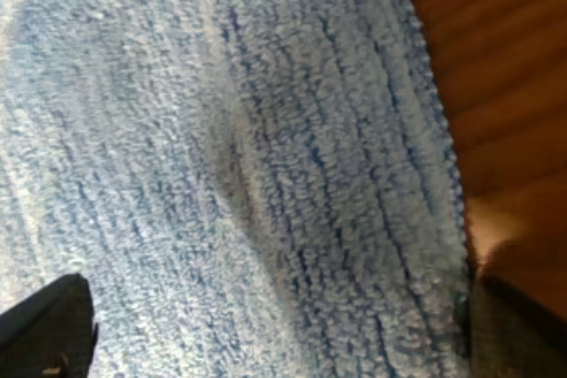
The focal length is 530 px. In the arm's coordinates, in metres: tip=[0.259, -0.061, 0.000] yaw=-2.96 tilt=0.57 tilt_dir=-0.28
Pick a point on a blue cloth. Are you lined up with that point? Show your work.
Blue cloth: pixel (100, 79)
Going straight down, the gripper lands at: (311, 284)
Offset right in the picture: about -0.063 m
Offset up in the picture: about 0.038 m
Picture right, in the arm's axes = (cos(yaw), sin(yaw)) = (cos(-2.96), sin(-2.96)) = (-0.984, -0.181)
Picture up, in the arm's axes = (-sin(yaw), cos(yaw)) = (0.181, -0.984)
Move = offset right * picture right + offset up * picture up = -0.063 * (-0.984, -0.181) + 0.038 * (0.181, -0.984) = (0.069, -0.026) m
Goal = tip + move = (0.259, -0.061) + (0.069, -0.026) = (0.328, -0.087) m
Length of the move = sqrt(0.069^2 + (-0.026)^2) = 0.074 m
Lined up (within 0.02 m)? 0.074 >= 0.02, so no
